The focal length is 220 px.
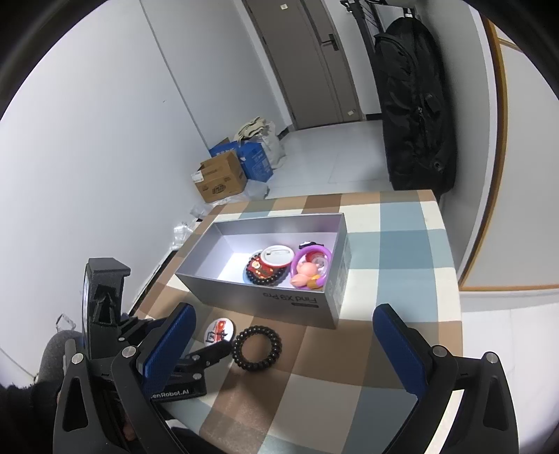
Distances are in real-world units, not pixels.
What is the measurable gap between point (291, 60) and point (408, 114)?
2.29m

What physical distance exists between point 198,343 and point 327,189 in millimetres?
1116

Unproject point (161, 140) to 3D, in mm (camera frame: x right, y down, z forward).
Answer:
(-711, -589, 993)

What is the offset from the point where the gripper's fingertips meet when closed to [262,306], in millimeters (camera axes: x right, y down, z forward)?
(-23, 25, 72)

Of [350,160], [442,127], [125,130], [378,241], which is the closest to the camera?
[378,241]

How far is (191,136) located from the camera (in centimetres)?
118.3

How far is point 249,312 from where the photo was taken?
0.742 ft

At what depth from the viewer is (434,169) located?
34.1 cm

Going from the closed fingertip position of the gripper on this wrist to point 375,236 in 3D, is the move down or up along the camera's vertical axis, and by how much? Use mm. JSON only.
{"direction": "up", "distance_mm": 45}

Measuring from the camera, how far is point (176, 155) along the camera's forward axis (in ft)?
3.63

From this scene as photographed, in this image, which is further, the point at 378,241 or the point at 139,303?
the point at 139,303

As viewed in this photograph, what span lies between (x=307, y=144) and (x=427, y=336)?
6.591 feet

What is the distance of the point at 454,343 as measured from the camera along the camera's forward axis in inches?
5.06

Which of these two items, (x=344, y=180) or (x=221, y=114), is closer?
(x=344, y=180)

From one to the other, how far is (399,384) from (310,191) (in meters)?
1.19

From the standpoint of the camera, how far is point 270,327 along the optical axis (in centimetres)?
21.4

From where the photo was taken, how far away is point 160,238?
3.456 ft

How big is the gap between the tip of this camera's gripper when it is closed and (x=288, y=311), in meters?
0.07

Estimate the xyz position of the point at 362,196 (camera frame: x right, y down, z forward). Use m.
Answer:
(0.125, -0.075, 0.328)

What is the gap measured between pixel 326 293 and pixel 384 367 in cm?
8.6

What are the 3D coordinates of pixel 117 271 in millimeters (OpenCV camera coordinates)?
(-118, 20, 118)

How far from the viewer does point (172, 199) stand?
1111mm

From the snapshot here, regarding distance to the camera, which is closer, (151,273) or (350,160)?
(151,273)

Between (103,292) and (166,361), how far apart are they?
0.281 feet

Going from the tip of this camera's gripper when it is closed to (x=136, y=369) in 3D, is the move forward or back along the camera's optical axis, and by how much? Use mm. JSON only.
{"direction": "back", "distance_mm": 73}

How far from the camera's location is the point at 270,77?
1.95 meters

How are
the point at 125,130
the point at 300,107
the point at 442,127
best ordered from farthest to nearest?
the point at 300,107 > the point at 125,130 > the point at 442,127
